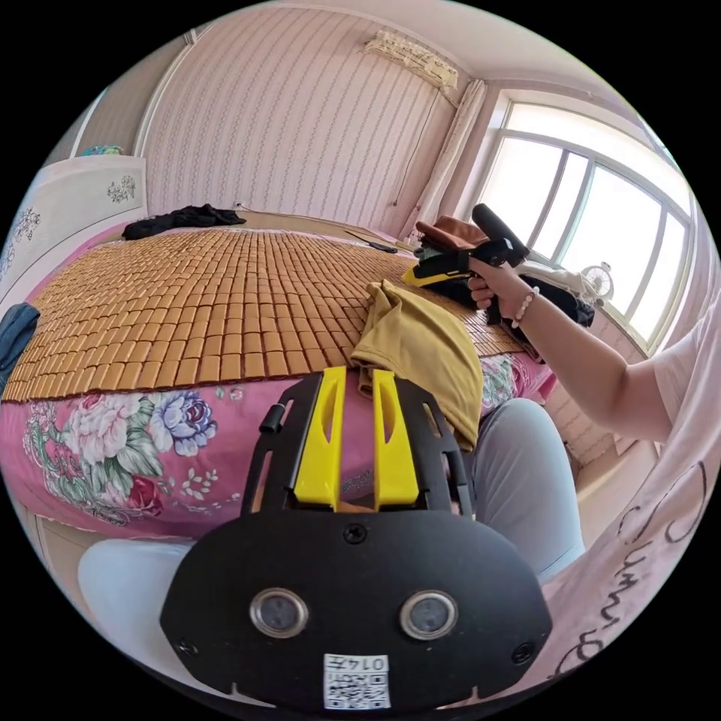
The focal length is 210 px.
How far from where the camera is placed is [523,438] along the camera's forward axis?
0.30 meters

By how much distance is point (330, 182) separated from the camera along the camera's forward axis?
1.62 m

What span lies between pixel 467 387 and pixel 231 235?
3.402 ft

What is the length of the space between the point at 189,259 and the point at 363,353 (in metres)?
0.56

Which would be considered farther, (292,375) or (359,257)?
(359,257)

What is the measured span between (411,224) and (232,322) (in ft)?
8.73

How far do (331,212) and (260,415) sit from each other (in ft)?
7.90

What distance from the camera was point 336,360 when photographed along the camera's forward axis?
0.28 meters

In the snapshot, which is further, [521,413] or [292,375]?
[521,413]

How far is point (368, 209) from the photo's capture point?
2.00 m

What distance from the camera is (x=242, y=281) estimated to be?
38.7 cm

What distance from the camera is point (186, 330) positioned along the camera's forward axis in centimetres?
24.4

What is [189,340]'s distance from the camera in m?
0.23

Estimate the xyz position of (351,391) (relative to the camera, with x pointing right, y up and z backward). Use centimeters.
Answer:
(-1.3, -3.0, -26.1)

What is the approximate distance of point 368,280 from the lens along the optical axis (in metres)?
0.62

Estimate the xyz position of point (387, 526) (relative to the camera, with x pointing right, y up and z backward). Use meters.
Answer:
(0.007, -0.043, -0.047)

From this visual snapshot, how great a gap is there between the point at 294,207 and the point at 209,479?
2.36 meters

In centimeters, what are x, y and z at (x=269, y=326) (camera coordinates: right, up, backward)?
(-14.1, 6.3, -30.1)

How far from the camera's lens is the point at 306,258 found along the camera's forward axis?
2.067 ft

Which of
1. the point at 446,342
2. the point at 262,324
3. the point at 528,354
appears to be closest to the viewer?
the point at 262,324

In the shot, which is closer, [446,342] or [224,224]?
[446,342]

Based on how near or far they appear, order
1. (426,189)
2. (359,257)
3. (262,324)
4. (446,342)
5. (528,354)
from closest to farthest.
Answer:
(262,324) < (446,342) < (528,354) < (359,257) < (426,189)

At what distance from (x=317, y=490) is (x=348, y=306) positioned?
0.41 metres
